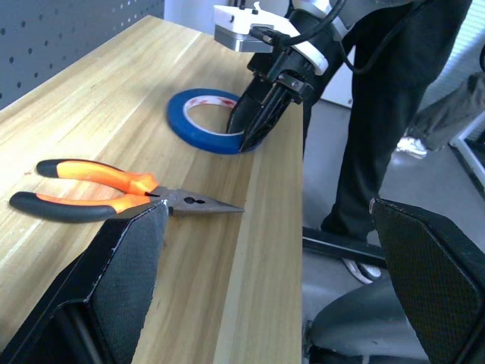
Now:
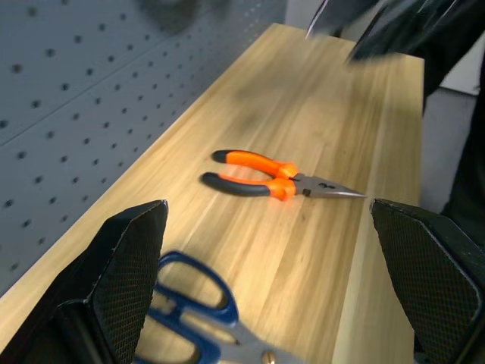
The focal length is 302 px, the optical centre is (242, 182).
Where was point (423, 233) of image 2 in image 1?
on the gripper
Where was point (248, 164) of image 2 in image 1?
[90, 177]
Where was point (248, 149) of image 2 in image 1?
[94, 157]
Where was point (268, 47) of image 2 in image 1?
[138, 39]
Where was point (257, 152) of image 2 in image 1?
[105, 162]
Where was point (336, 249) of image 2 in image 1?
[205, 283]
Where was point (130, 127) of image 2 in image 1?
out of view
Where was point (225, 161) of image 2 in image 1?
[56, 174]
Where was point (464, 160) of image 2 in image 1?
[345, 165]
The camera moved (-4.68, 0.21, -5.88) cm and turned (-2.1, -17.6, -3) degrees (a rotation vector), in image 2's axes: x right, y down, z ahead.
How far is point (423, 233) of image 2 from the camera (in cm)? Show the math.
Same point in image 1: it moves with the camera, so can't triangulate
Depth by eye ≈ 7.4 cm
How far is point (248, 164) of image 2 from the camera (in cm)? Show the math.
Same point in image 1: (90, 177)
Lens distortion: small
With the camera's turn undone = (90, 177) rotated by (2.1, 17.6, 3) degrees = (194, 162)
Disparity in x = 194 − 248 = -54 px
Pixels from centre = 194 − 242 = -48 px
Depth = (focal length × move right − pixels from centre × move ahead) / disparity = (302 × (-4.68) − (-48) × (-5.88)) / (-54) = (-1413.36 − 282.24) / (-54) = -1695.6 / (-54) = 31.4 cm
